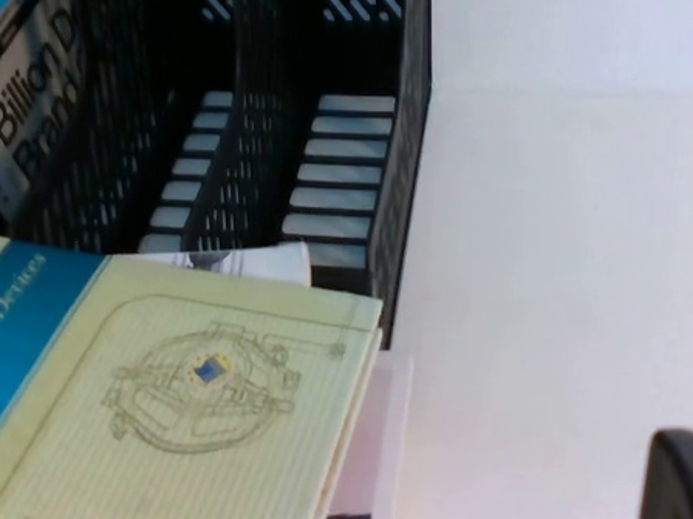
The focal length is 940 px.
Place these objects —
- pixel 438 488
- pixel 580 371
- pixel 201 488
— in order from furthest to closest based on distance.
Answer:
1. pixel 580 371
2. pixel 438 488
3. pixel 201 488

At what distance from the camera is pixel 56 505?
291mm

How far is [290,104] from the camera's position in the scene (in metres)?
0.567

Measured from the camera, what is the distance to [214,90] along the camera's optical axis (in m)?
0.635

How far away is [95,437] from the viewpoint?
30.8cm

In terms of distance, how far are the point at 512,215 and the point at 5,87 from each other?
28.5 centimetres

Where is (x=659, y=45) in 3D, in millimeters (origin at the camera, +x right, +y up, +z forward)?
(192, 132, 579)

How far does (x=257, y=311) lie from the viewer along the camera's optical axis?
1.118 ft

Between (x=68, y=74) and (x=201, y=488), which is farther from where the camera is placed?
(x=68, y=74)

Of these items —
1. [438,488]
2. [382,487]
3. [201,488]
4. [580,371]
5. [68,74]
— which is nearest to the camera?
[201,488]

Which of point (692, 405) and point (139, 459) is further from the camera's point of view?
point (692, 405)

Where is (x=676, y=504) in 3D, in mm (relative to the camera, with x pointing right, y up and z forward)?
(36, -26, 102)

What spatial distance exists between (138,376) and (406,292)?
0.209m

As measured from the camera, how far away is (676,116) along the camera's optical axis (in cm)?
58.6

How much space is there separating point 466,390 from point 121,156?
9.15 inches

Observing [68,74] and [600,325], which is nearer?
[600,325]

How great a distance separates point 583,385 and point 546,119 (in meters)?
0.203

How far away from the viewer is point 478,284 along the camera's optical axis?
0.503 m

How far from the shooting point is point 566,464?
1.401ft

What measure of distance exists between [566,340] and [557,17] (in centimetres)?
21.6

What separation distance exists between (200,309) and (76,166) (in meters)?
0.170

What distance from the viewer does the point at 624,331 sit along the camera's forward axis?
47.6cm

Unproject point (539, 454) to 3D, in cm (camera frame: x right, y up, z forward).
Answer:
(8.8, -8.9, 43.1)
